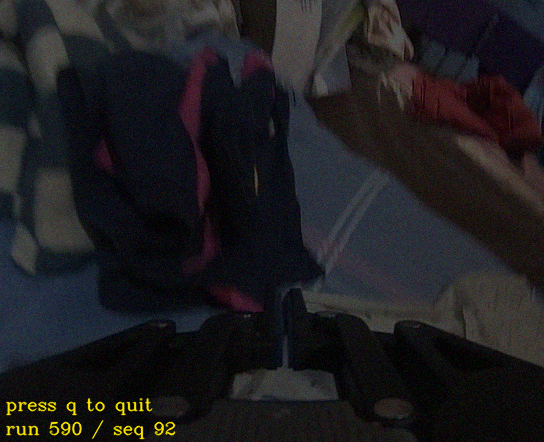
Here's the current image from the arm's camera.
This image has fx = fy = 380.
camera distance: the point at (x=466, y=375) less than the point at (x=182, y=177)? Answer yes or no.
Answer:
yes
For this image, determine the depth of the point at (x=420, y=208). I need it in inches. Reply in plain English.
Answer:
Its depth is about 20.2 inches.
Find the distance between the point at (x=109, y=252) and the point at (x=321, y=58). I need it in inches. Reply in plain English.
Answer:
Roughly 37.6 inches in a straight line.
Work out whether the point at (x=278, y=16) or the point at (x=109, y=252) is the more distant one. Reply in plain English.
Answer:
the point at (x=278, y=16)
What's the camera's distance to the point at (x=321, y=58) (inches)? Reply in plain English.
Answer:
The camera is 39.9 inches from the point at (x=321, y=58).
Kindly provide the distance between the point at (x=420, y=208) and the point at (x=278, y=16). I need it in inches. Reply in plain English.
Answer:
That's roughly 17.7 inches.
